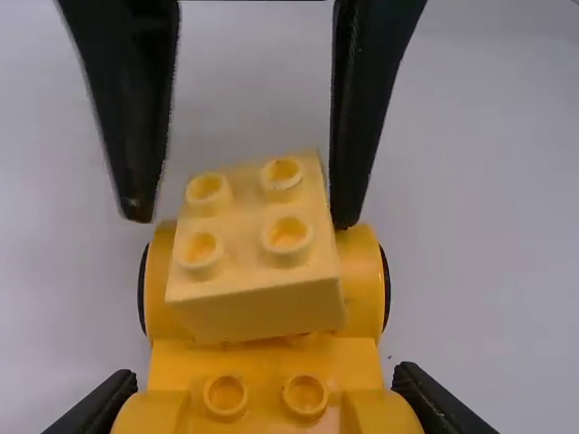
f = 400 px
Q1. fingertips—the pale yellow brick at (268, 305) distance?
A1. It's 1.1 inches.

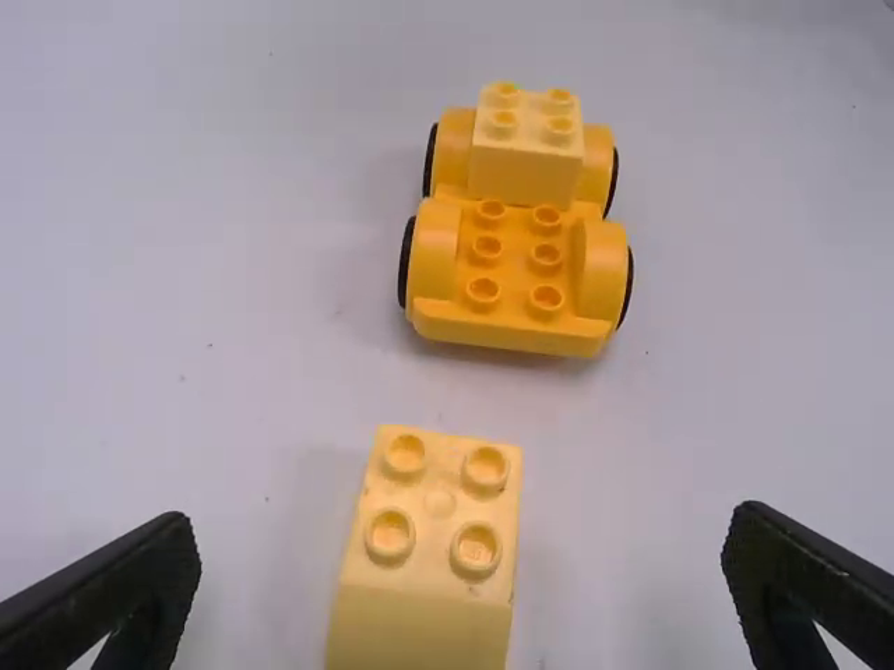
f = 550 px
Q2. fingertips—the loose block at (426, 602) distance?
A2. It's 0.5 inches.

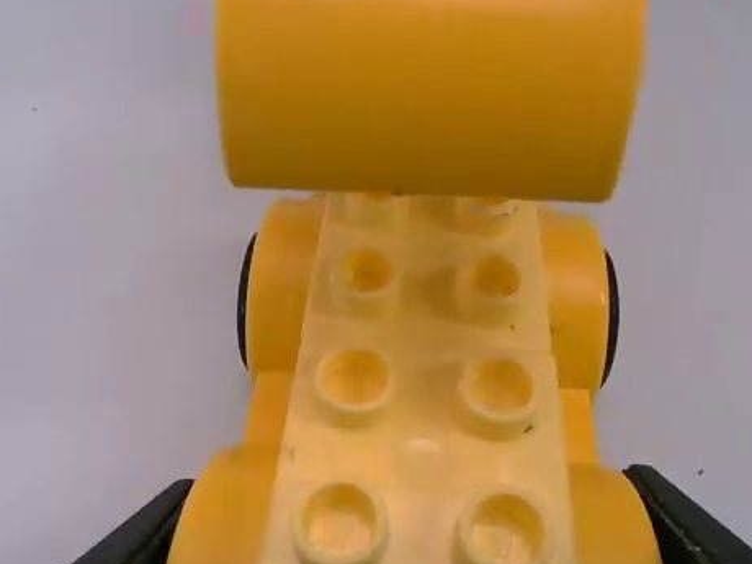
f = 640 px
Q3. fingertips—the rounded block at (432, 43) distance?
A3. It's 2.7 inches.

